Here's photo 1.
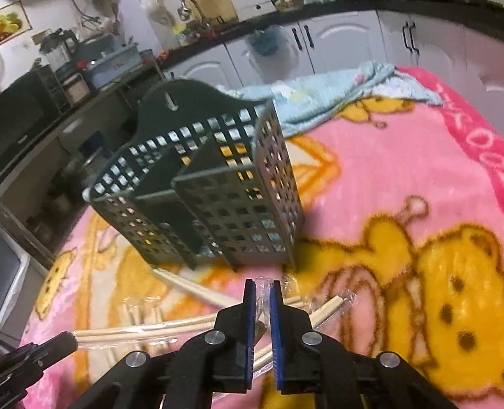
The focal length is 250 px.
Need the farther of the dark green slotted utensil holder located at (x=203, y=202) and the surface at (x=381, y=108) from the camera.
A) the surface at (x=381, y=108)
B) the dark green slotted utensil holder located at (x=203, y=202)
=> A
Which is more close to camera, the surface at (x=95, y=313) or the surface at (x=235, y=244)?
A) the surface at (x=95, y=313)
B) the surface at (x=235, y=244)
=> B
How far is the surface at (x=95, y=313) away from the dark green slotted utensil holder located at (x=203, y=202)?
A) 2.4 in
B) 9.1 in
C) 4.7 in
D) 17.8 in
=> B
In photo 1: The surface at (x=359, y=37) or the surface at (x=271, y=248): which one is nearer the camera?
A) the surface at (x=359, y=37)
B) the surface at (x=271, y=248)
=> B
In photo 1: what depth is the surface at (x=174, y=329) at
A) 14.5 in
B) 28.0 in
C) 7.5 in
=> C
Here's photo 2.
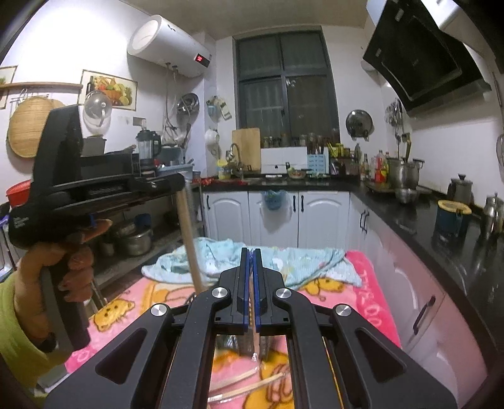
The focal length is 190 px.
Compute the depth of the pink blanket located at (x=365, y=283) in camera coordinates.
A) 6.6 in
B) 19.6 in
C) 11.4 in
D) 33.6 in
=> B
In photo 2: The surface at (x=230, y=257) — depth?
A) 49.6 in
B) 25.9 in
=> B
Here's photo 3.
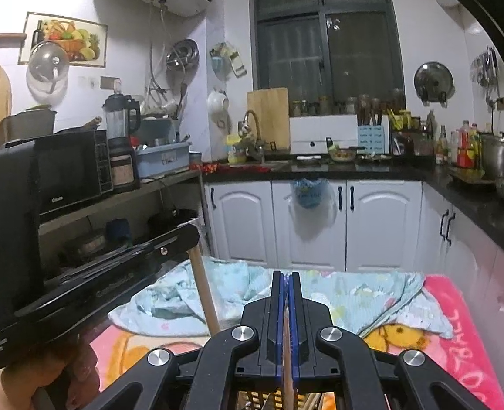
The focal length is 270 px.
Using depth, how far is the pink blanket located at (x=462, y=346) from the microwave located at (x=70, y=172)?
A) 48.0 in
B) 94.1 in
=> A
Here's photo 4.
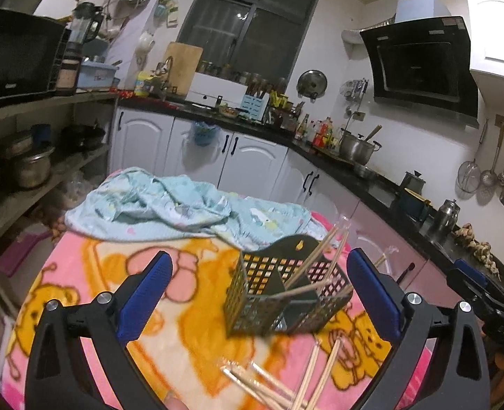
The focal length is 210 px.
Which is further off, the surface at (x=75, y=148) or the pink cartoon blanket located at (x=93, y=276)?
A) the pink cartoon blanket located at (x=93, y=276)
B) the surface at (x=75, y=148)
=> B
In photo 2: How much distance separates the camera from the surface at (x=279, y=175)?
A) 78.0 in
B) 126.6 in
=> A
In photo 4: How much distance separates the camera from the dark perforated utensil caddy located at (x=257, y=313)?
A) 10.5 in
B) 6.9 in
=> A
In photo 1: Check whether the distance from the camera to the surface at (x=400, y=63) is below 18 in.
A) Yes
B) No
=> B
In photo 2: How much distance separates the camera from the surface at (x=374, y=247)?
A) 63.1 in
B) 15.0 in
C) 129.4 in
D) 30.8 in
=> D
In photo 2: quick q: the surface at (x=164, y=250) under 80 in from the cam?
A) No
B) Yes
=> B
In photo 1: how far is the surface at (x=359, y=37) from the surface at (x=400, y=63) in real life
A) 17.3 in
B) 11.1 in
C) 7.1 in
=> B
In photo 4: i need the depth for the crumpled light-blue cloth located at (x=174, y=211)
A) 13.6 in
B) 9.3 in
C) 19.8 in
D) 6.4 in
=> C
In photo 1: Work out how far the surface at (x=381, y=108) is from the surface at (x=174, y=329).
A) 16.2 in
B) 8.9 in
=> A
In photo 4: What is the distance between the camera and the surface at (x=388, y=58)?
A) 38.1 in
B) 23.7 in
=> A
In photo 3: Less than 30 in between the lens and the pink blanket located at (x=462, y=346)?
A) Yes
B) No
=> A
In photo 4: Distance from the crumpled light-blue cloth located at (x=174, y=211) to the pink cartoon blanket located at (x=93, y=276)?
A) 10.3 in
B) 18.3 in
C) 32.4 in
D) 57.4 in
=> A
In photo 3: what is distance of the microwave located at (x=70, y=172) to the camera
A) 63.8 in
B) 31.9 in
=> B
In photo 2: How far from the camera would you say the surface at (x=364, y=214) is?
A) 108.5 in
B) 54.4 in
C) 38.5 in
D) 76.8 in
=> C
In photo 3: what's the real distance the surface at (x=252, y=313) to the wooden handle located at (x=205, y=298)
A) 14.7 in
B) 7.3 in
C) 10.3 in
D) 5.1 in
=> D
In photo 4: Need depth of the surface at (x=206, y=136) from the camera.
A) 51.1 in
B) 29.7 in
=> A
